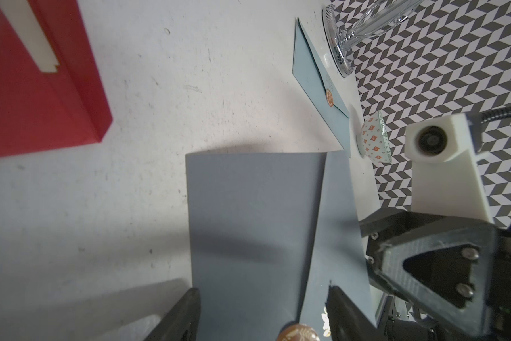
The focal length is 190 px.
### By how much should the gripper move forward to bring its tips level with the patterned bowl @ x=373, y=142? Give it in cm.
35.3 cm

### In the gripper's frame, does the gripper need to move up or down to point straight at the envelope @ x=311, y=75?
up

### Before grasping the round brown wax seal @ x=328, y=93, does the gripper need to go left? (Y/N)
N

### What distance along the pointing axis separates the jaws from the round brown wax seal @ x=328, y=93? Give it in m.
0.312 m

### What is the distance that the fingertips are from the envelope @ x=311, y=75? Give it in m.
0.304 m

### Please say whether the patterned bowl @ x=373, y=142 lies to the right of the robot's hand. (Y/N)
Y

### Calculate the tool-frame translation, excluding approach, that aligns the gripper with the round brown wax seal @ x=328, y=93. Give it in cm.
13.2 cm to the right / 6.9 cm up

